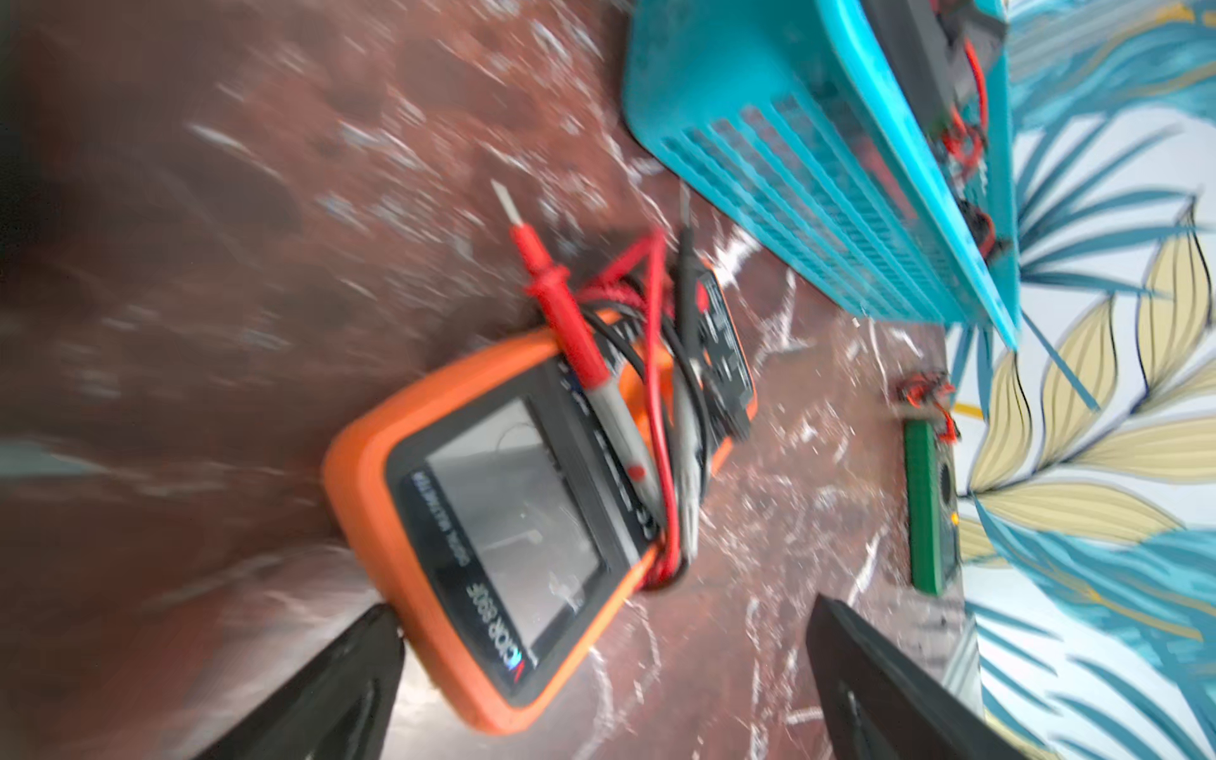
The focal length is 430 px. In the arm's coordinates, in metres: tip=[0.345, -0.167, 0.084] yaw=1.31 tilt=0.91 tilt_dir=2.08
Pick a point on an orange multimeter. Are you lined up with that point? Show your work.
Orange multimeter: pixel (500, 526)
Going straight down, the gripper lands at: (551, 592)
Offset right in the image ≈ -0.014 m
Offset up in the image ≈ 0.017 m
Image right, in the arm's axes = (cos(yaw), sin(yaw)) = (cos(1.31), sin(1.31)) = (0.258, 0.966)
Image up, in the arm's axes = (-sin(yaw), cos(yaw)) = (-0.966, 0.258)
Move = offset right * image right + offset up * image up = -0.014 * (0.258, 0.966) + 0.017 * (-0.966, 0.258) = (-0.020, -0.009) m
Target = tip + move = (0.345, -0.167) + (-0.020, -0.009) = (0.325, -0.176) m
Length of the move = sqrt((-0.020)^2 + (-0.009)^2) = 0.022 m
Lined up (within 0.02 m)? 0.022 >= 0.02, so no
